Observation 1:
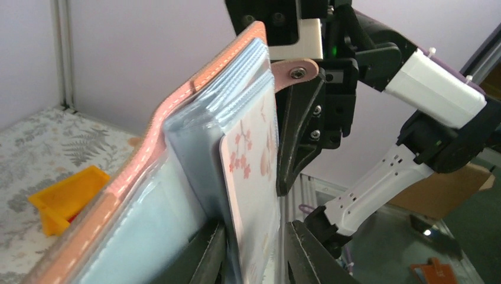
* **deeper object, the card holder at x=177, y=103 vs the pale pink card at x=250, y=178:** pale pink card
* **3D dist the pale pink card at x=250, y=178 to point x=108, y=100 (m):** 0.814
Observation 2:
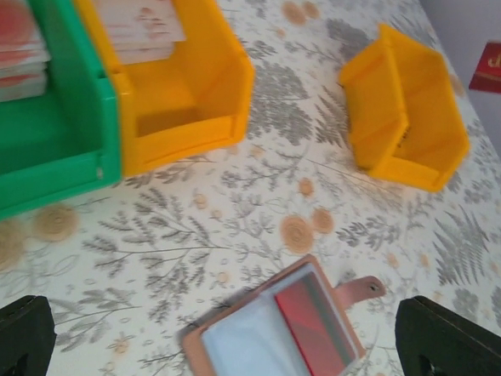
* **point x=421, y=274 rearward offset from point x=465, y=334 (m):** 0.379
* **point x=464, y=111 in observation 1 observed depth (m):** 0.342
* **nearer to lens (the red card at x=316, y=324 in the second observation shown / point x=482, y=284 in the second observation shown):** red card at x=316, y=324 in the second observation shown
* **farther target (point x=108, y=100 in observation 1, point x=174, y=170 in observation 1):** point x=108, y=100 in observation 1
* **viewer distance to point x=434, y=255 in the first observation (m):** 0.739
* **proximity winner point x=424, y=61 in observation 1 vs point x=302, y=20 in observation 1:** point x=302, y=20 in observation 1
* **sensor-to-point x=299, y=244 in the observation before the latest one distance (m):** 0.071
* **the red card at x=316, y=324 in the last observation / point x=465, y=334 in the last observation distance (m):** 0.276
